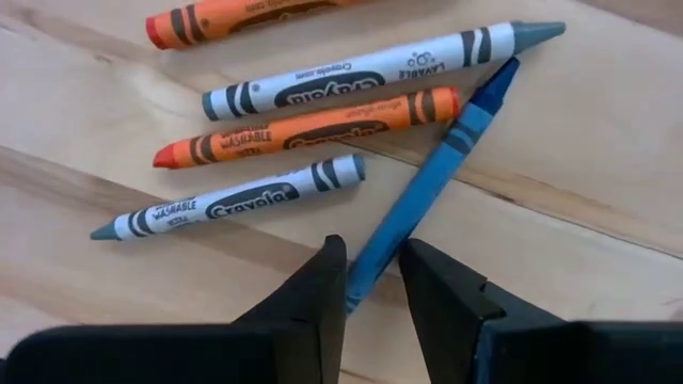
the orange crayon seen at column 311, row 128 / the shorter grey crayon seen at column 229, row 201 distance (cm) = 3
point-to-point distance the spot at column 315, row 116–the blue crayon seen at column 443, row 160 (cm) = 4
3D distance between the spot at column 479, row 128 and the spot at column 268, row 186 (cm) = 6
